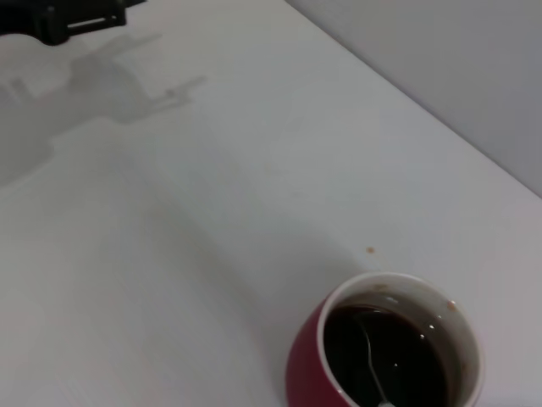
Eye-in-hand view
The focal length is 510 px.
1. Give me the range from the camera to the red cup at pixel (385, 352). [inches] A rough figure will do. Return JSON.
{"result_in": 11}
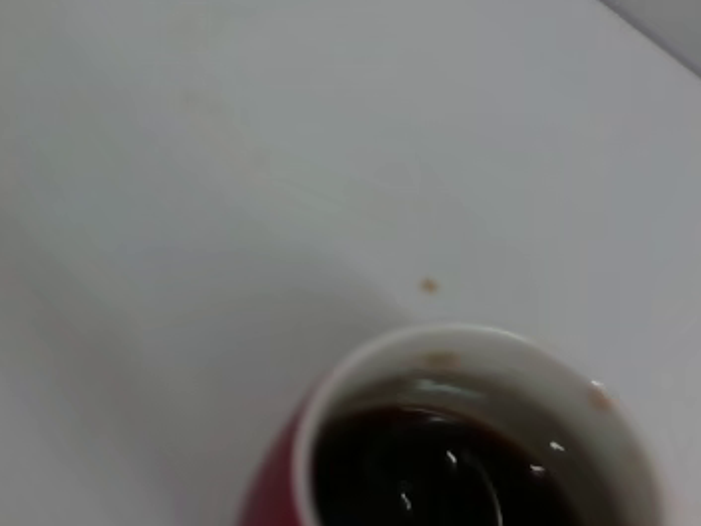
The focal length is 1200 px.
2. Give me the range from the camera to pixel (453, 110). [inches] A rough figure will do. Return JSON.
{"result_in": 16}
